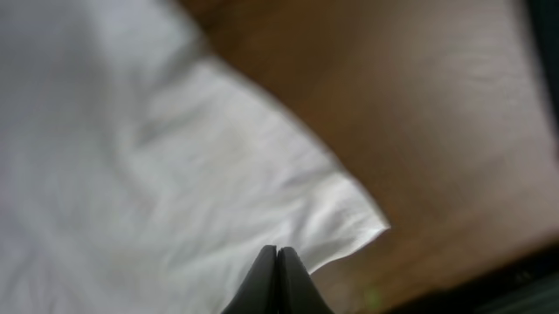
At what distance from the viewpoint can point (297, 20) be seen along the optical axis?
15.4 centimetres

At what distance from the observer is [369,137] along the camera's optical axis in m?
0.19

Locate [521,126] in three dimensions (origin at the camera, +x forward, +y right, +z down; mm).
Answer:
(184, 160, -20)

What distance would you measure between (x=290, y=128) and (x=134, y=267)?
8.03 inches

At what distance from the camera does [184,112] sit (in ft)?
0.60

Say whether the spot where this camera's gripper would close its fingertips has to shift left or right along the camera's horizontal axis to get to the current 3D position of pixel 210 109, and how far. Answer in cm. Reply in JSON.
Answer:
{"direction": "left", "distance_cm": 4.2}

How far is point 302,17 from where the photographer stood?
15.3 centimetres

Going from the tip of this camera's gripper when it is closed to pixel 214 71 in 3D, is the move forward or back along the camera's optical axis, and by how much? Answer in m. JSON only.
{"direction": "forward", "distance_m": 0.073}

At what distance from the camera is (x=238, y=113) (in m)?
0.18

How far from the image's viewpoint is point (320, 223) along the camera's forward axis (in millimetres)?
230

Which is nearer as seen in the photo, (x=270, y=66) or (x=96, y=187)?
(x=270, y=66)

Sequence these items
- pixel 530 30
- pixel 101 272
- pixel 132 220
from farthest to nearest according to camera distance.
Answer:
1. pixel 101 272
2. pixel 132 220
3. pixel 530 30

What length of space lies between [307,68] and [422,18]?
66mm

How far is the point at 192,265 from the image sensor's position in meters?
0.26

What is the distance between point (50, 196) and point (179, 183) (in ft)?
0.35

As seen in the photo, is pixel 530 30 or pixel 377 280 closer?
pixel 530 30

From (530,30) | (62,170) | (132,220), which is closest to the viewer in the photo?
(530,30)

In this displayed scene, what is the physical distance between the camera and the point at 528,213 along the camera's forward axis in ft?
0.73

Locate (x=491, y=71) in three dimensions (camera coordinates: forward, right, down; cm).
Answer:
(16.6, 12.7, -5.0)

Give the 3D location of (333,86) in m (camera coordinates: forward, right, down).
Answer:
(0.173, 0.034, -0.042)

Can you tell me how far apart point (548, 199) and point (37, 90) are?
1.208 ft

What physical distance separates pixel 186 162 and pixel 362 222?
0.482 ft

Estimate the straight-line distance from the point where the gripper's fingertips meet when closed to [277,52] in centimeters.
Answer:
11.6

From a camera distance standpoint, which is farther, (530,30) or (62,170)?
(62,170)

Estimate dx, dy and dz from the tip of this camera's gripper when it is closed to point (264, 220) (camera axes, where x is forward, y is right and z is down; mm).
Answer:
(134, -10, 17)

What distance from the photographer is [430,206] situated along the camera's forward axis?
8.72 inches

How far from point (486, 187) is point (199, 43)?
0.740ft
